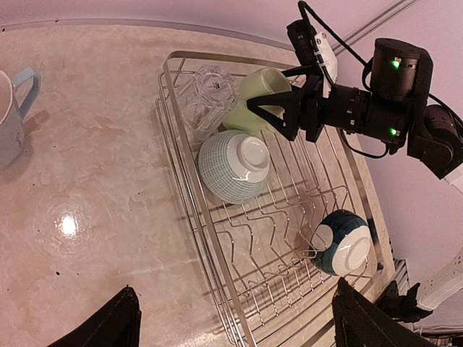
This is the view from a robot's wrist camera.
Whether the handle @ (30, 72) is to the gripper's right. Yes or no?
no
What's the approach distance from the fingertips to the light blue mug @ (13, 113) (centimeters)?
about 12 centimeters
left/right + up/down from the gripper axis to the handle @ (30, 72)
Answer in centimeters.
21 centimeters left / 10 centimeters up
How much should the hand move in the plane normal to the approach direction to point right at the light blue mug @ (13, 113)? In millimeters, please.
211 millimeters left / 61 millimeters up
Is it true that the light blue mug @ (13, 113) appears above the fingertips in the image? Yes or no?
yes
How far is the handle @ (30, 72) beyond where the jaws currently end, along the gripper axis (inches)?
about 6 inches
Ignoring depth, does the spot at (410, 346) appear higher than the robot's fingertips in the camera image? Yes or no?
no
